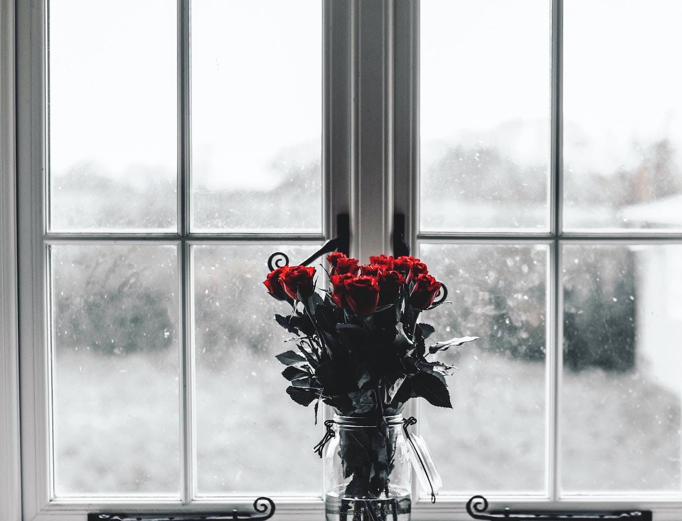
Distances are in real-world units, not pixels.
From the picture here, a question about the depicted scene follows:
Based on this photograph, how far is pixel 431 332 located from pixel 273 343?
0.33m

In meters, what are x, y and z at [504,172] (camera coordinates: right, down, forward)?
(0.30, -0.16, 1.28)

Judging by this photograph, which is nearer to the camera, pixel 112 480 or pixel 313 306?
pixel 313 306

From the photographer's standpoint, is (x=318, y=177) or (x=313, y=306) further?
(x=318, y=177)

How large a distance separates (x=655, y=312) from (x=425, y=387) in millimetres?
514

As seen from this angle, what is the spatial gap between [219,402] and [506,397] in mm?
531

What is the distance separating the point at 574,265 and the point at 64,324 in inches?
37.2

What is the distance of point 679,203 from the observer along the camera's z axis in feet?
4.15

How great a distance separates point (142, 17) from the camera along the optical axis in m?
1.30

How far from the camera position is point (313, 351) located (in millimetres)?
1086

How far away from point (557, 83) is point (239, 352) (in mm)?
763

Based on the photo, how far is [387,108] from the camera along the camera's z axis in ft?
4.11

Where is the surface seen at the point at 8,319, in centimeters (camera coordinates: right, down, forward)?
(-59, 10, 126)

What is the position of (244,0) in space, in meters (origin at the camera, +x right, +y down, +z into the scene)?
(-0.18, -0.47, 1.29)

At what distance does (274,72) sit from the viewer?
129cm

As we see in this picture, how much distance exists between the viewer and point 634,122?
1270 mm

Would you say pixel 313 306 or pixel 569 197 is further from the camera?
pixel 569 197

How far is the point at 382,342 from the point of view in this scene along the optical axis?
1.03m

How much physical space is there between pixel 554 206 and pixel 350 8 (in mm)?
515

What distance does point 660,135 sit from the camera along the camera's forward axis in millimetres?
1269

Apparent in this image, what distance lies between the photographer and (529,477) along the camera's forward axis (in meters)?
1.27
